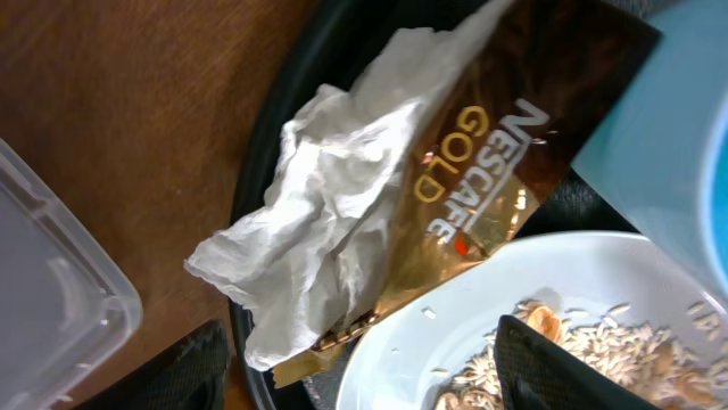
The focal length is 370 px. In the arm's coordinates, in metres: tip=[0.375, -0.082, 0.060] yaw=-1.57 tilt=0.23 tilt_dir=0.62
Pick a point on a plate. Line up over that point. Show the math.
Plate: pixel (589, 271)
Going straight down, the gripper lands at: (371, 294)
Error right in the image ≈ 0.083 m
Error up in the image ≈ -0.005 m (as if seen from straight overhead; perspective puts the point's pixel above the landing spot)
Image right, in the arm's axes = (cos(yaw), sin(yaw)) = (cos(-1.57), sin(-1.57)) = (0.001, -1.000)
Image up, in the arm's axes = (-sin(yaw), cos(yaw)) = (1.000, 0.001)
Move = error right × image right + error up × image up = 0.083 × (0.001, -1.000) + (-0.005) × (1.000, 0.001) = (-0.005, -0.083) m
Goal = tip + move = (0.375, -0.082) + (-0.005, -0.083) = (0.370, -0.165) m
Length of the move = √((-0.005)² + (-0.083)²) = 0.083 m
Already lined up (within 0.02 m)? 0.083 ≥ 0.02, so no
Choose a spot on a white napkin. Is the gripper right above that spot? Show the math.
White napkin: pixel (294, 262)
Going straight down, the gripper lands at: (371, 294)
Error right in the image ≈ -0.029 m
Error up in the image ≈ 0.004 m
Image right, in the arm's axes = (cos(yaw), sin(yaw)) = (cos(-1.57), sin(-1.57)) = (0.001, -1.000)
Image up, in the arm's axes = (-sin(yaw), cos(yaw)) = (1.000, 0.001)
Move = error right × image right + error up × image up = -0.029 × (0.001, -1.000) + 0.004 × (1.000, 0.001) = (0.004, 0.029) m
Goal = tip + move = (0.375, -0.082) + (0.004, 0.029) = (0.379, -0.053) m
Length of the move = √(0.004² + 0.029²) = 0.029 m
Lined up (within 0.02 m)? 0.029 ≥ 0.02, so no
